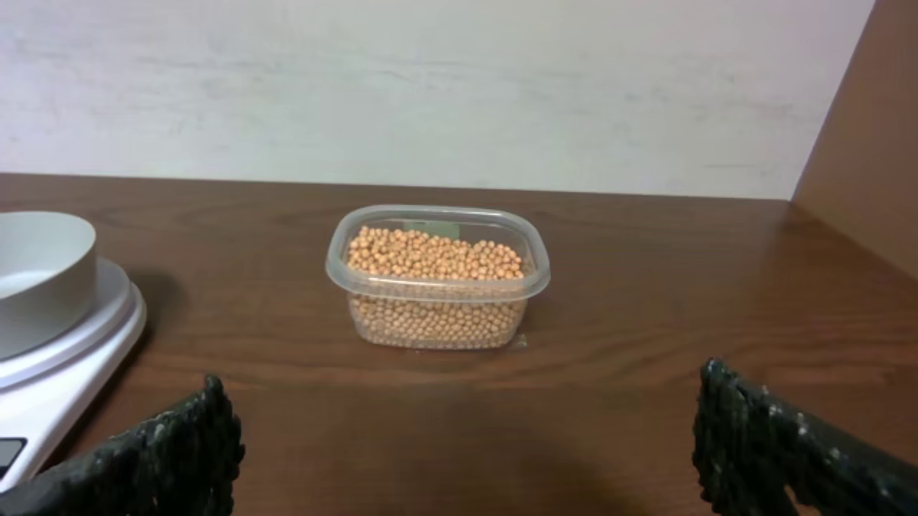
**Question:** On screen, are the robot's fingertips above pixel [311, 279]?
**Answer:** No.

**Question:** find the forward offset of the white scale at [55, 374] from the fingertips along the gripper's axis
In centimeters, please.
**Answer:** 14.7 centimeters in the pointing direction.

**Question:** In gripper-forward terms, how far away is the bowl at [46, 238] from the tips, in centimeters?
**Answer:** That'd be 22.2 centimeters.

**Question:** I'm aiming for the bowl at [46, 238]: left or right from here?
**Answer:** I'd say left.

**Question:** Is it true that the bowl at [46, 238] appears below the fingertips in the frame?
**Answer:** No.

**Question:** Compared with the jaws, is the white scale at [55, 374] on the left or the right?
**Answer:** For the white scale at [55, 374], it's left.

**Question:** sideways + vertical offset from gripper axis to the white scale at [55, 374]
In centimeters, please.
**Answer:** Go 24.0 centimeters to the left and 10.8 centimeters down.

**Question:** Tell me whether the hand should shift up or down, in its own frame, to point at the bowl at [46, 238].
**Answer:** In the tool frame, pointing straight at the bowl at [46, 238] requires the gripper to move down.

